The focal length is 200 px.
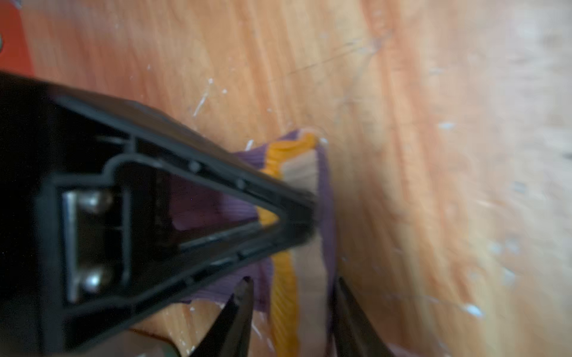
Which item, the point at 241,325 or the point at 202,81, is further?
the point at 202,81

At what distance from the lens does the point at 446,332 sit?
0.074m

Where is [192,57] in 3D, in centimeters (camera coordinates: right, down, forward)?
(-6.6, -7.2, 13.5)

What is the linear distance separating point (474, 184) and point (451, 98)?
1.08 inches

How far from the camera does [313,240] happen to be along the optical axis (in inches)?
3.21

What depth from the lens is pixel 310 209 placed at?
0.077 meters

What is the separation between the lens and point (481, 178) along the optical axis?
6.4cm

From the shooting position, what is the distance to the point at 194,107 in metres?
0.141

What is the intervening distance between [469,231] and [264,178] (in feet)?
0.233

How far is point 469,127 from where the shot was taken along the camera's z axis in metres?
0.064

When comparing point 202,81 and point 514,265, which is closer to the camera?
point 514,265

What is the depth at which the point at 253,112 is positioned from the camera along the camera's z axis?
0.366 feet

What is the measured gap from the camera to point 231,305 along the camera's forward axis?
7.3 centimetres

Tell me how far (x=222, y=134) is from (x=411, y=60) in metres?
0.104

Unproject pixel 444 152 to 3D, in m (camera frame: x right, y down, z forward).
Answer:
(0.052, -0.006, 0.068)

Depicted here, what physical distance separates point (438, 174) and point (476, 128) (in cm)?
1.7

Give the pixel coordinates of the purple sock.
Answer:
(326, 173)
